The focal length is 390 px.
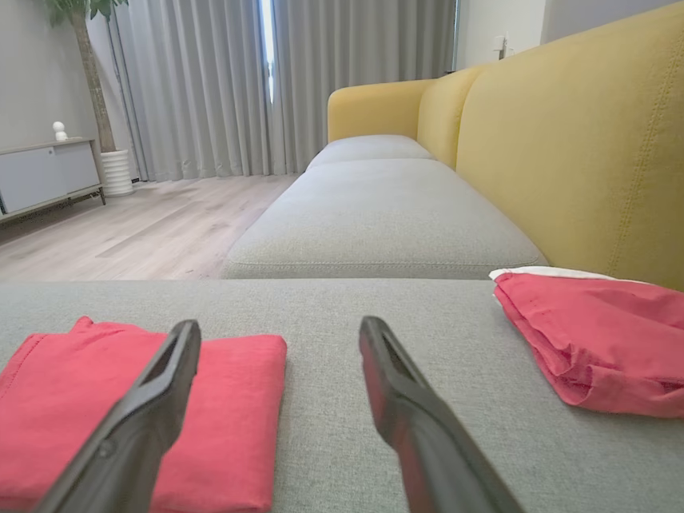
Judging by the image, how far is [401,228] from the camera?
0.717 m

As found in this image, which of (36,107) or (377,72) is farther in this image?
(377,72)

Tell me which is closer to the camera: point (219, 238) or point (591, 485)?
point (591, 485)

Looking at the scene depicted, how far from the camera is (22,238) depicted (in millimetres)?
2050

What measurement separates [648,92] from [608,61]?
0.109 meters

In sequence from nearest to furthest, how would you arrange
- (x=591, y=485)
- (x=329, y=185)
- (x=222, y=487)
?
1. (x=222, y=487)
2. (x=591, y=485)
3. (x=329, y=185)

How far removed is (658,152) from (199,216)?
2217 millimetres

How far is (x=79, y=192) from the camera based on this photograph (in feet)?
8.428

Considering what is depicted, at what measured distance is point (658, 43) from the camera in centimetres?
54.8

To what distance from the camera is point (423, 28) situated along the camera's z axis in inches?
132.63

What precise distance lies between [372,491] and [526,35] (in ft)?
6.680

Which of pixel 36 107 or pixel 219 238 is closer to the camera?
pixel 219 238

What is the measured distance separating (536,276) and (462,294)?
7.5 cm

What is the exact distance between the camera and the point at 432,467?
2.65 inches

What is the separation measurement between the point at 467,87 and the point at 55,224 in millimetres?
2434

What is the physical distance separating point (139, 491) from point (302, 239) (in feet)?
2.128

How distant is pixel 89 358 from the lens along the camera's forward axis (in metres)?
0.245

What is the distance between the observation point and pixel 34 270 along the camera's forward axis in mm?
1577

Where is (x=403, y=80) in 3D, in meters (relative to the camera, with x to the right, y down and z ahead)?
(0.483, -1.425, 3.486)

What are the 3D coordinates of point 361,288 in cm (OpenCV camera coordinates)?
(2.1, 3.7, 45.0)

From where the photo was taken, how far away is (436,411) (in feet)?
0.254

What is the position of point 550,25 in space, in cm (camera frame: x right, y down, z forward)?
(74.0, -83.0, 162.0)

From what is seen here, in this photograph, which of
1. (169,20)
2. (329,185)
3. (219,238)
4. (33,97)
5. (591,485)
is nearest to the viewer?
(591,485)
